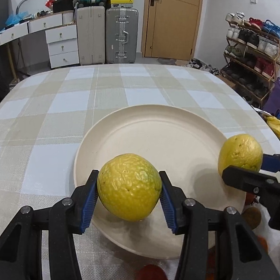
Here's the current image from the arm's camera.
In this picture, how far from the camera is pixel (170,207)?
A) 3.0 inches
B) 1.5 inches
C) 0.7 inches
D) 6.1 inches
A
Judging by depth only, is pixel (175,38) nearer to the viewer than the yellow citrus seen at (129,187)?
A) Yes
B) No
B
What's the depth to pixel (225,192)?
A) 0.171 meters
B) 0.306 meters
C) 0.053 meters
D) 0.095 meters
A
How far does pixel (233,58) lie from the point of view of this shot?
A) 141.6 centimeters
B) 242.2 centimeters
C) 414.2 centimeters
A
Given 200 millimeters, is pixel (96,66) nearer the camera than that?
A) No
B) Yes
A
